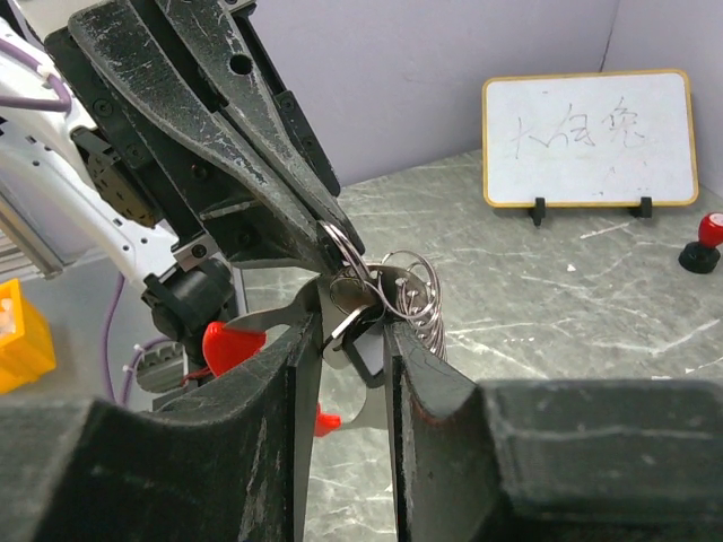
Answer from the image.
In the real world, the longest dimension of the small whiteboard at pixel (585, 140) is about 11.9 inches.
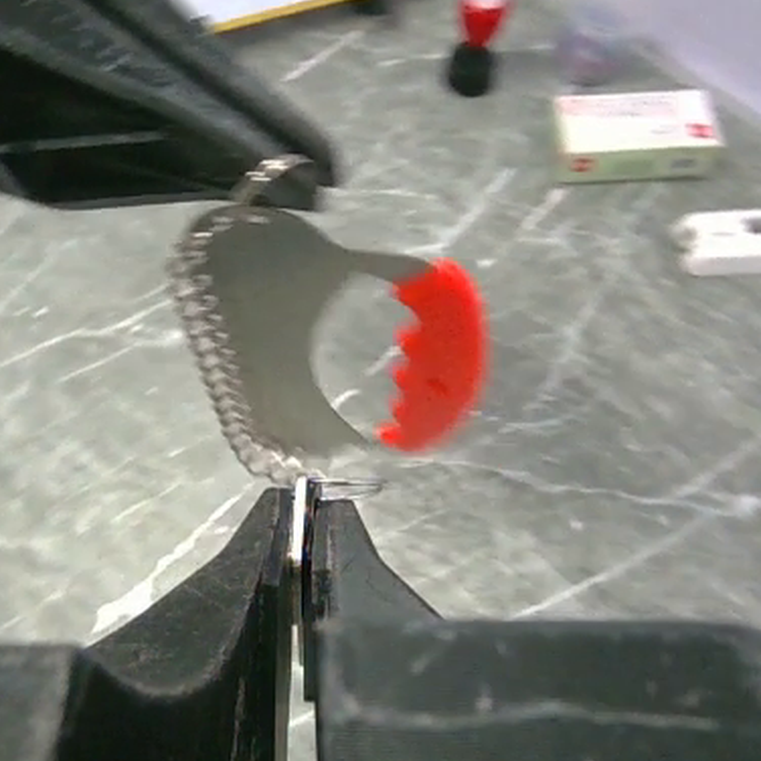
In the real world, the longest dimension of the white box at pixel (622, 136) is about 4.6 inches.
